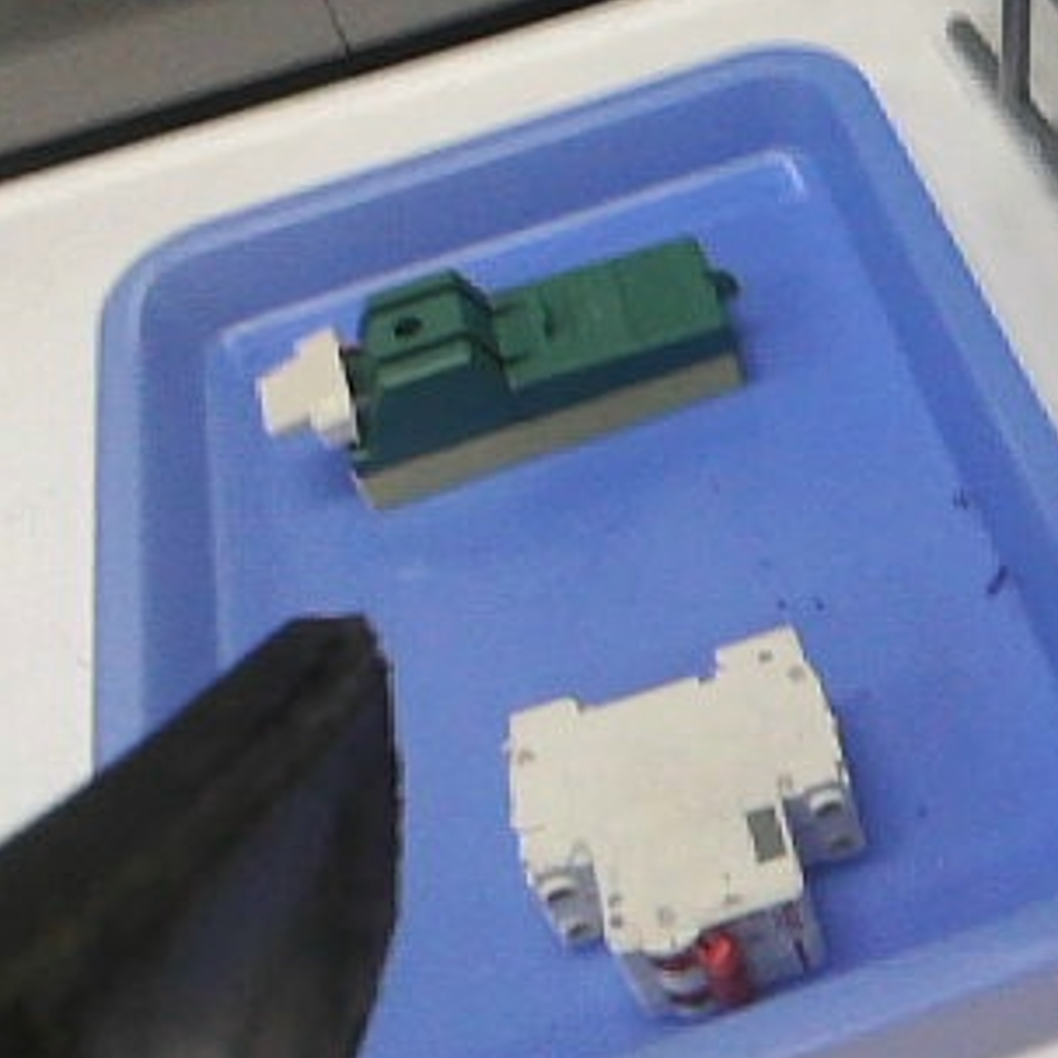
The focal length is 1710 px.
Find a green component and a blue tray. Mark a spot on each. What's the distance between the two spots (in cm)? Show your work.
Green component: at (469, 382), depth ≈ 48.8 cm
Blue tray: at (881, 494), depth ≈ 48.2 cm
Difference in the image plane ≈ 12.1 cm
Depth difference = 48.8 - 48.2 = 0.6 cm
Straight-line distance = √(difference in the image plane² + depth difference²) = √(12.1² + 0.6²) = 12.1 cm
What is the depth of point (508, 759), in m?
0.45
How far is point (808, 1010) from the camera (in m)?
0.36
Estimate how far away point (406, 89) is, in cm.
65.9
